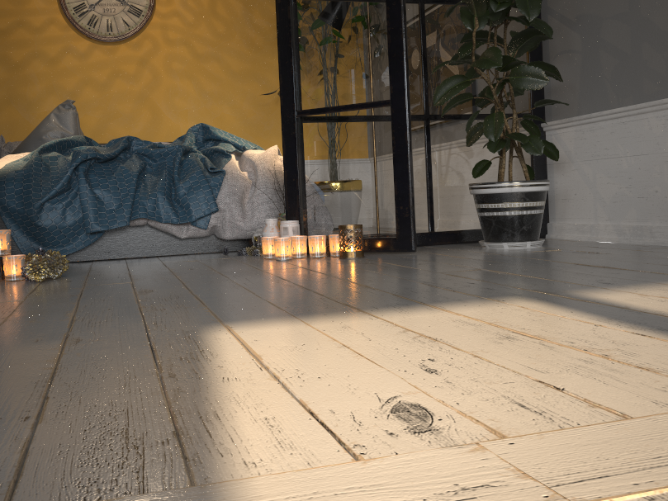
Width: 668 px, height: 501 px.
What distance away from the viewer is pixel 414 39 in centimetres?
356

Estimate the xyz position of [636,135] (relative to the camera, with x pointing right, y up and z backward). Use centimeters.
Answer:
(130, 50, -315)

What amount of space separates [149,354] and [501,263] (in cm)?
158

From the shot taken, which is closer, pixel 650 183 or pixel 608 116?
pixel 650 183

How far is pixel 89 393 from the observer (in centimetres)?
102

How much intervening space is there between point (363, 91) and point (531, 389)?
2.43 m

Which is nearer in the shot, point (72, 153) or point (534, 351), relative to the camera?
point (534, 351)

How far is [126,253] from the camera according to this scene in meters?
3.70

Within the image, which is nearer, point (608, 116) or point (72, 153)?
point (608, 116)

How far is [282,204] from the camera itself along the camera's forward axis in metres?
3.66

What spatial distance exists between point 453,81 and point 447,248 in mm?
792

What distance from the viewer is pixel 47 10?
5503 millimetres

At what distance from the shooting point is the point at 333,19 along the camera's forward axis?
3.24 metres

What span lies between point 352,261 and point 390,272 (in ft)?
1.74

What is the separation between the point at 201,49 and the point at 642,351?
529cm

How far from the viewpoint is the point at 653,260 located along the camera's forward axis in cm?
243

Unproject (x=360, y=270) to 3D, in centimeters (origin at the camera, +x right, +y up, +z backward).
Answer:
(9, -7, -256)

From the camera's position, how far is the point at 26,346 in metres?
1.38

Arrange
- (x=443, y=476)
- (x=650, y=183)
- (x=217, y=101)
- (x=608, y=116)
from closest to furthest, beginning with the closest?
(x=443, y=476)
(x=650, y=183)
(x=608, y=116)
(x=217, y=101)

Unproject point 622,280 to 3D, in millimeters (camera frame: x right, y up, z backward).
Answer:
(766, -78, -1959)

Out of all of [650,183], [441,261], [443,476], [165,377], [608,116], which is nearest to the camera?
[443,476]

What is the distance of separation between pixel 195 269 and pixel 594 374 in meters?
2.11

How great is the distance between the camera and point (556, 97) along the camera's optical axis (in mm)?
3678
